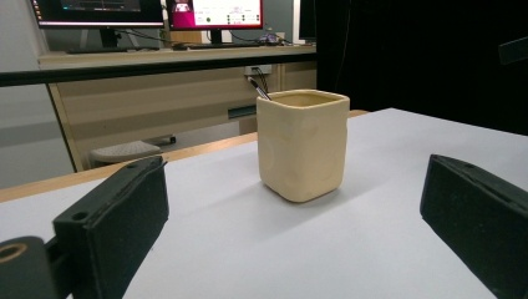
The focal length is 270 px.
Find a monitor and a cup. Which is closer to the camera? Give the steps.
Monitor: at (214, 15), depth ≈ 167.5 cm
Cup: at (301, 118), depth ≈ 25.6 cm
Depths: 25.6 < 167.5
Answer: cup
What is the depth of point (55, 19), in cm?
133.3
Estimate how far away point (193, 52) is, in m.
1.326
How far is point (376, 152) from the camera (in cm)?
42.5
